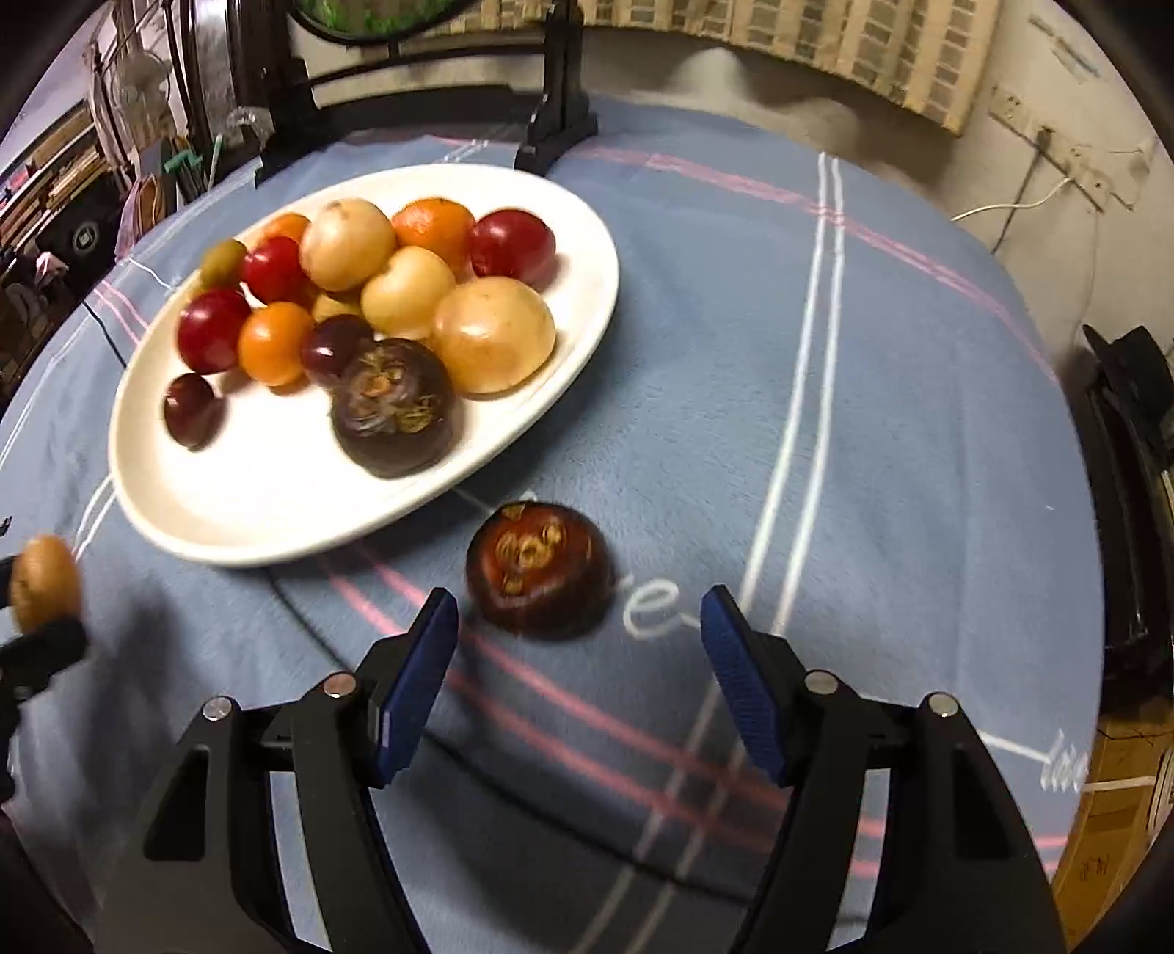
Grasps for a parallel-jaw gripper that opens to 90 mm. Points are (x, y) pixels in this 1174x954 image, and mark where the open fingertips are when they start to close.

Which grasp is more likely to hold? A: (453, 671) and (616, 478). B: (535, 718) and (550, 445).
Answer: A

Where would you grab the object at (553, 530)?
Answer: [[441, 612], [635, 528]]

